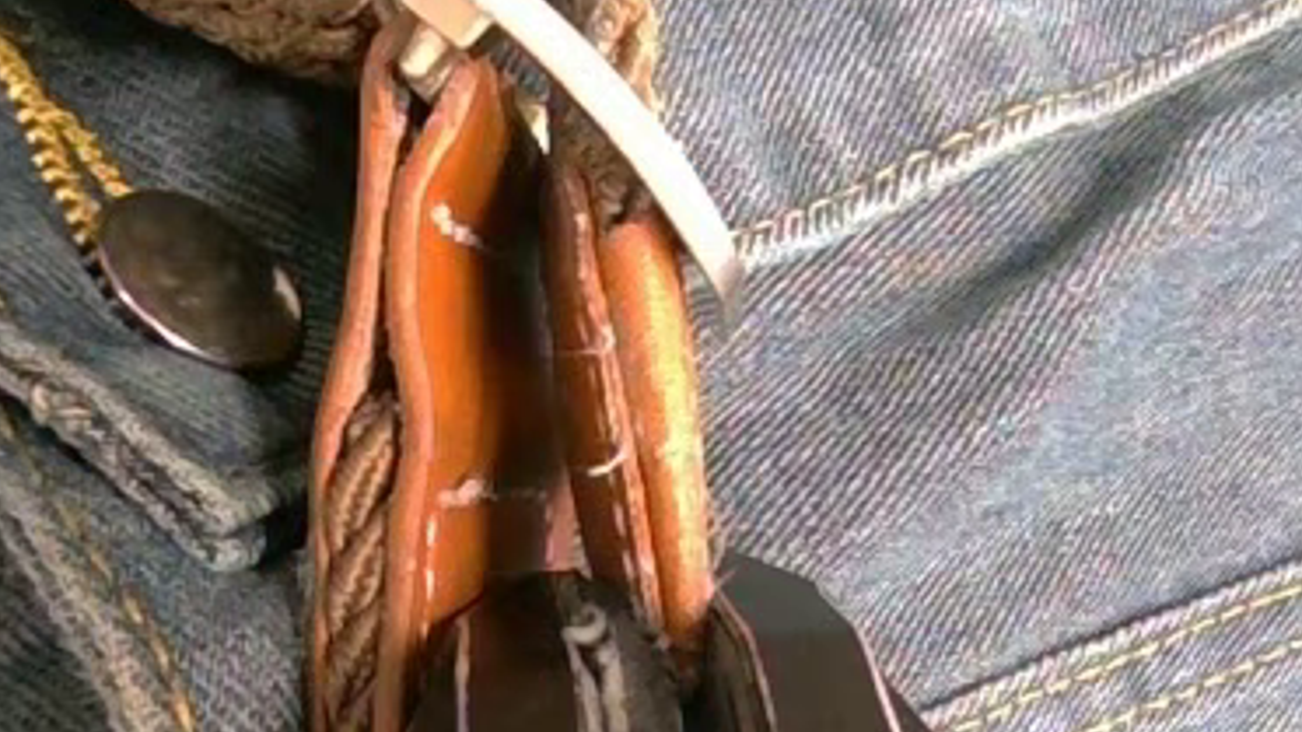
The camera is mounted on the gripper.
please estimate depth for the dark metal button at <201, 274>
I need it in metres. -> 0.094 metres
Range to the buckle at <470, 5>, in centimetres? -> 8.2 centimetres
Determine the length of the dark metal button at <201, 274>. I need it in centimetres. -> 1.6 centimetres
